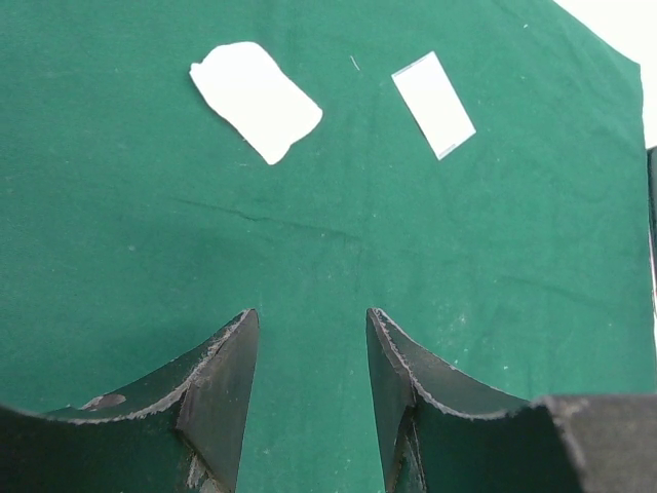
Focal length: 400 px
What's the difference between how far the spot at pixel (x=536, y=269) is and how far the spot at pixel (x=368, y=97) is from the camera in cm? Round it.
7
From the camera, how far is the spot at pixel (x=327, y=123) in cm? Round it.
26
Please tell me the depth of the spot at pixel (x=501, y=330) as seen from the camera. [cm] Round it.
31
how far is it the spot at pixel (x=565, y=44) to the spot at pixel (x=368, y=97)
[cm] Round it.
28
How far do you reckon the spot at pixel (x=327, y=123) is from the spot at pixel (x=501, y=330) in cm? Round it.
20
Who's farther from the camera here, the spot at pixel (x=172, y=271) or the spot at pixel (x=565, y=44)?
spot at pixel (x=565, y=44)
